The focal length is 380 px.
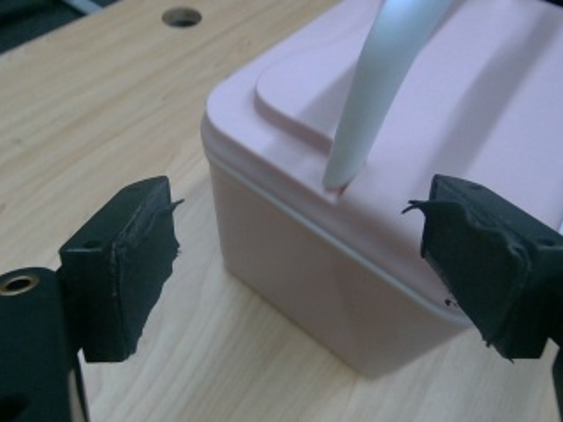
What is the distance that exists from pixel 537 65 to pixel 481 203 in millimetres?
169

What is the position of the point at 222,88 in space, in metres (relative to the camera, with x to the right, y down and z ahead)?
(-0.029, -0.059, 0.184)

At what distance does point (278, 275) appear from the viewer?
0.227 m

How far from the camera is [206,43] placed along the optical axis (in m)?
0.450

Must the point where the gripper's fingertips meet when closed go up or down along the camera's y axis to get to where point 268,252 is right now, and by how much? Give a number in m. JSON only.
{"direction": "down", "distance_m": 0.028}

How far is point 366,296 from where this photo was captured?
0.587 ft

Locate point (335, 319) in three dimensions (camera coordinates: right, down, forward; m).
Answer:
(0.030, 0.062, 0.218)

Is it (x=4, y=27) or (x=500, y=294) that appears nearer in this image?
(x=500, y=294)

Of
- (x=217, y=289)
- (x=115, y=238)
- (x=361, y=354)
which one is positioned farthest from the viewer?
(x=217, y=289)

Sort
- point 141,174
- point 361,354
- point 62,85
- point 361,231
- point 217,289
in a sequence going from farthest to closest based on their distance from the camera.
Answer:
point 62,85, point 141,174, point 217,289, point 361,354, point 361,231

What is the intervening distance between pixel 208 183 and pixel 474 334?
237 millimetres

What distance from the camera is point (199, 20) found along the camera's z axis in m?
0.479

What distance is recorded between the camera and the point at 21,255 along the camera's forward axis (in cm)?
27.8

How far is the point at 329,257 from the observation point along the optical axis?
0.177m

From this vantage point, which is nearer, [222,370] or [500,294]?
[500,294]

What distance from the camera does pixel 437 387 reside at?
25.2 cm

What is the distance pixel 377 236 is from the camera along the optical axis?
0.494 ft

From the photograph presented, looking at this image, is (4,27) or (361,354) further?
(4,27)

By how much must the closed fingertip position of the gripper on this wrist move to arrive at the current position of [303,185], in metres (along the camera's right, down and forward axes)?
(0.006, -0.006, 0.050)

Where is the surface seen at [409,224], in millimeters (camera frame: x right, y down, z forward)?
(48, 5, 145)

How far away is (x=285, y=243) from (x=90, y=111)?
28.0 cm

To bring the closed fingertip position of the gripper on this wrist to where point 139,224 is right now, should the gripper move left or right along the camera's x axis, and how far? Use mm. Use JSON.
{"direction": "left", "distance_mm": 34}

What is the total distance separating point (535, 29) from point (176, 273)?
0.281m

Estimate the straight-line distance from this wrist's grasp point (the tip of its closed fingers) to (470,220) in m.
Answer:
0.046

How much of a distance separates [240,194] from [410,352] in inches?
4.63

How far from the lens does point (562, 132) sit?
18.0 cm

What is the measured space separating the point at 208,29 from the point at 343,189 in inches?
15.63
